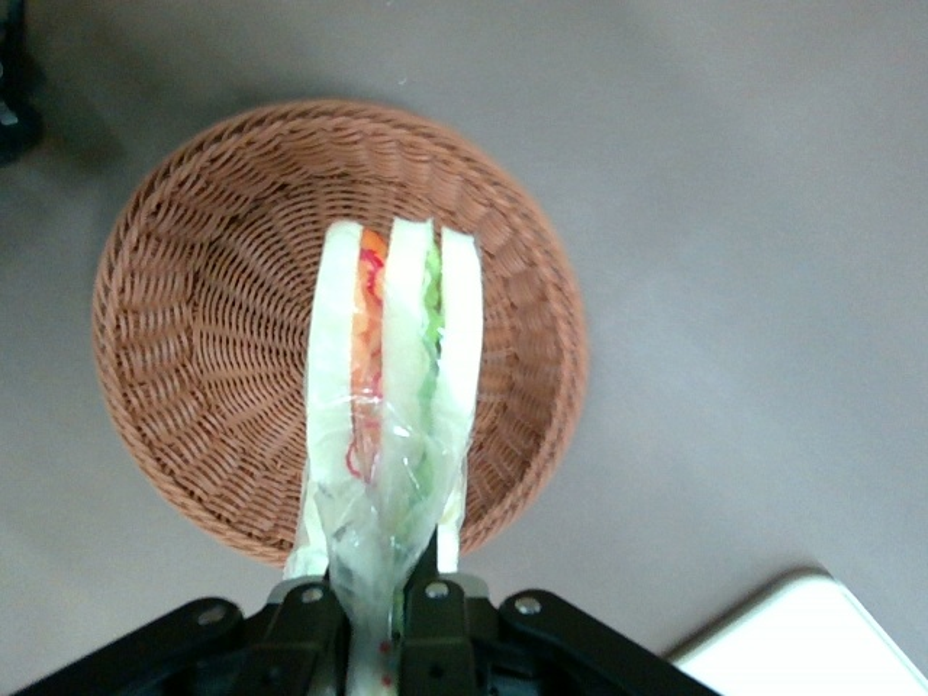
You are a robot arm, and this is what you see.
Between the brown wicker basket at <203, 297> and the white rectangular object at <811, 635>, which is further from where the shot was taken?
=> The white rectangular object.
